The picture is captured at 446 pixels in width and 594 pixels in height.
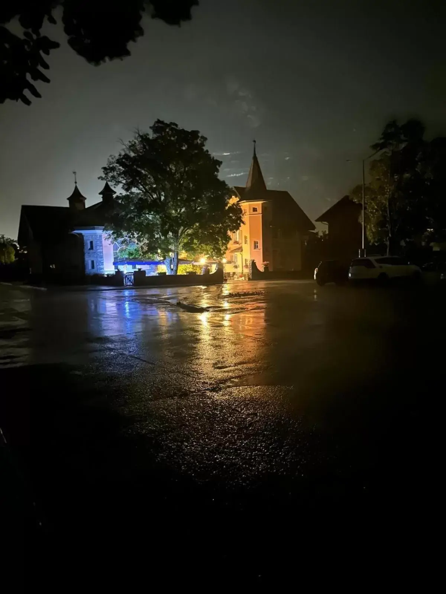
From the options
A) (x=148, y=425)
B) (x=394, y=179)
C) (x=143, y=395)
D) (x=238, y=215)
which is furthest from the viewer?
(x=238, y=215)

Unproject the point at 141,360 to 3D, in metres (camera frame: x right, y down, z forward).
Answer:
(-1.57, 1.22, 8.77)

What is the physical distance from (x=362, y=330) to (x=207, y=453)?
26.5 feet

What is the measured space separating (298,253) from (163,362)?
179 feet

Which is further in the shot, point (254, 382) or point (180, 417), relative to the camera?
point (254, 382)

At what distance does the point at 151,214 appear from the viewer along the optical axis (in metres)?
42.5

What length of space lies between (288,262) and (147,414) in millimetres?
56087

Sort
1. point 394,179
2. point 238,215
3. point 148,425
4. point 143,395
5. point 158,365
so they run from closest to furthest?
point 148,425 < point 143,395 < point 158,365 < point 394,179 < point 238,215

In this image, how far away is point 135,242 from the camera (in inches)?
1767

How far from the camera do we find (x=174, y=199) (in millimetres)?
42844

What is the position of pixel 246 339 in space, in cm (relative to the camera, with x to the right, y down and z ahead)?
(56, 100, 1083)

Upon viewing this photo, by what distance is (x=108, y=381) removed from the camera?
7.16m

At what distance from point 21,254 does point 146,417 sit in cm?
7627

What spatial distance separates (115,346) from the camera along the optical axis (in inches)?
405

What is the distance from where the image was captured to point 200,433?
4.79 metres

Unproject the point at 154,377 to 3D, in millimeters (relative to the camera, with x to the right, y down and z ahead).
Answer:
(-1102, 1306, 7352)

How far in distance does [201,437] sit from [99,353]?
5.46 metres

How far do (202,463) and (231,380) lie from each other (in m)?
2.93

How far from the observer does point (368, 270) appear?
2811 centimetres

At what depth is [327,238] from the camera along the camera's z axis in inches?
2414

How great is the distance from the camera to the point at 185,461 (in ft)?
13.6

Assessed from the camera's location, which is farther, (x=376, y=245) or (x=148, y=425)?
(x=376, y=245)

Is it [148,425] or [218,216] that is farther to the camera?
[218,216]
